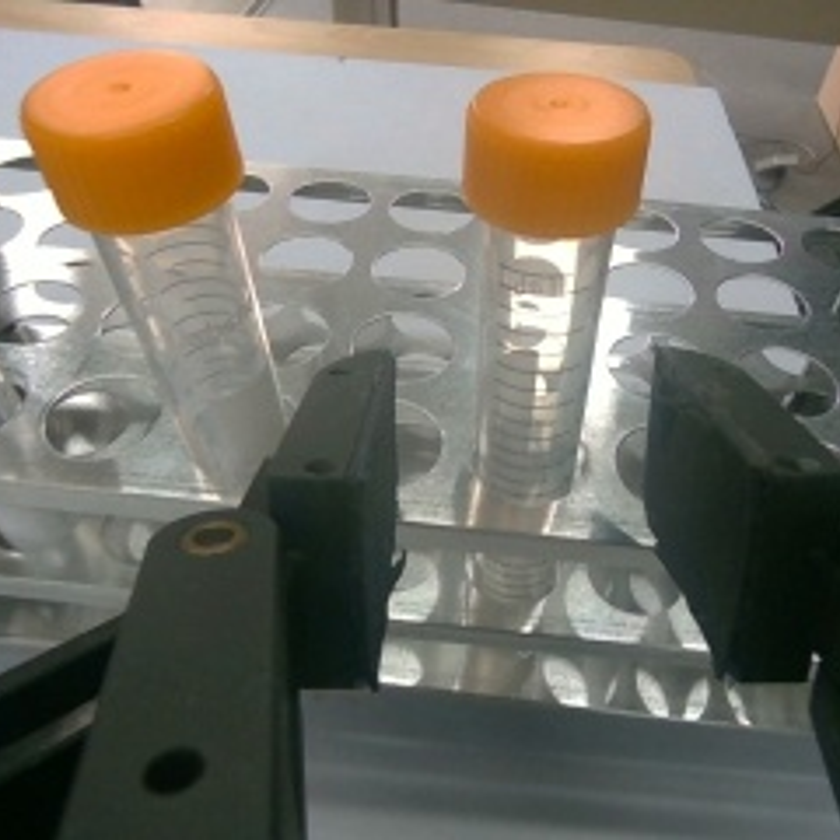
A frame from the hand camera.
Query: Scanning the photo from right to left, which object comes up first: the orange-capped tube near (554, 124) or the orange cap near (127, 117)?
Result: The orange-capped tube
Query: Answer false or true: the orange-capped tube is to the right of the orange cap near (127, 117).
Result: True
